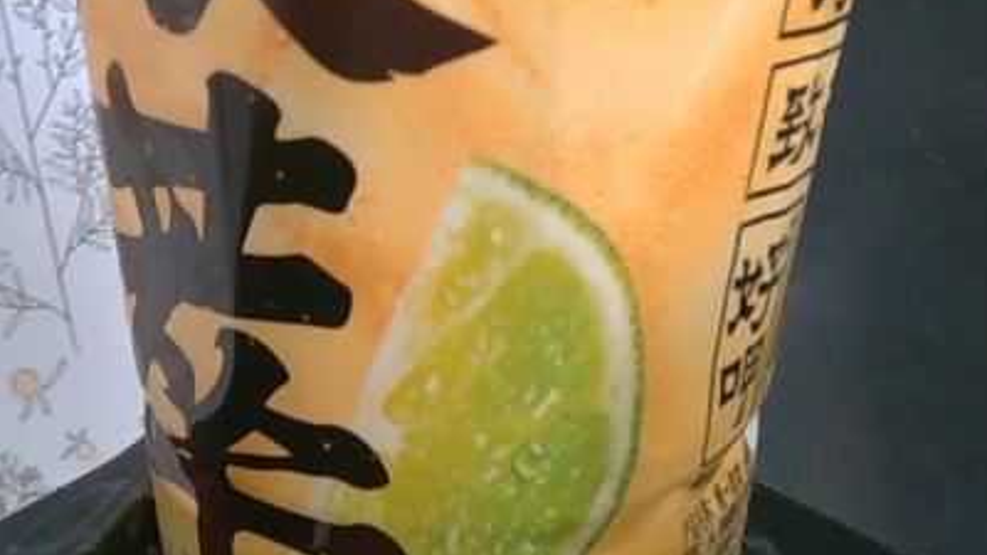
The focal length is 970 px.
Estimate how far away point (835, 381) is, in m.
0.35
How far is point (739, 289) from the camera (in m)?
0.07
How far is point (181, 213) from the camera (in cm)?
6.4
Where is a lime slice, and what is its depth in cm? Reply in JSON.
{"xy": [507, 383], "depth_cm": 6.2}
